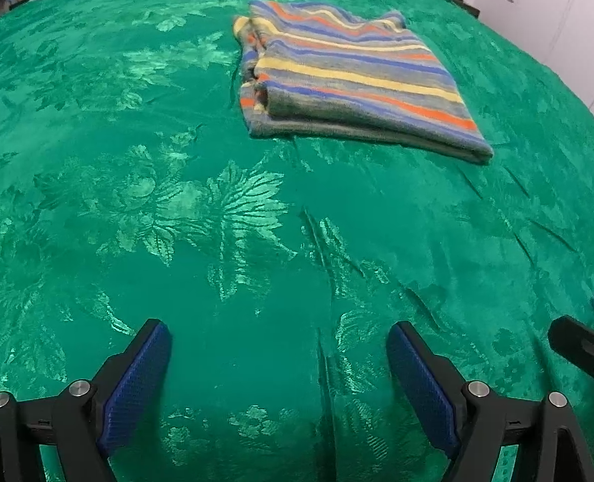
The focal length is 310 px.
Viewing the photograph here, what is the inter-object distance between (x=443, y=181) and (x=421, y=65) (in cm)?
13.7

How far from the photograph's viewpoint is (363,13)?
1.245 ft

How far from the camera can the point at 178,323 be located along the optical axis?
0.348ft

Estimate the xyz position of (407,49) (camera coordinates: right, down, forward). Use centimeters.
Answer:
(11.2, -18.8, 25.0)

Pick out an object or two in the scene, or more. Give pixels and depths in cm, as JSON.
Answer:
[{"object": "green bedspread", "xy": [129, 207], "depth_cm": 13.1}, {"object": "striped garment", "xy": [351, 76], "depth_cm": 20.1}]

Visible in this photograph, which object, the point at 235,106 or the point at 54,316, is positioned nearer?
the point at 54,316

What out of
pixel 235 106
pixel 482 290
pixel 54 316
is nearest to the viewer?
pixel 54 316

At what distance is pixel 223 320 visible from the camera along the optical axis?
0.361ft

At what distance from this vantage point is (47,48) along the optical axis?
0.24 m

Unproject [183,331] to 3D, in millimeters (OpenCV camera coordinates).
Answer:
(-41, 33, 105)

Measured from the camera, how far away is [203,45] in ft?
0.78

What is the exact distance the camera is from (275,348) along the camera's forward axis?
0.11 meters

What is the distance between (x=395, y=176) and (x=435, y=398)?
0.13 meters

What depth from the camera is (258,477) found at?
8.0 cm

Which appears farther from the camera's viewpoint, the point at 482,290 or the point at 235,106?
the point at 235,106

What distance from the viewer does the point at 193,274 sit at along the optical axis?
0.389ft

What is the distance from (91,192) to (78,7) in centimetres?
59.3

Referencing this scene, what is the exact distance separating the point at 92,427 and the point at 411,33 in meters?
0.40
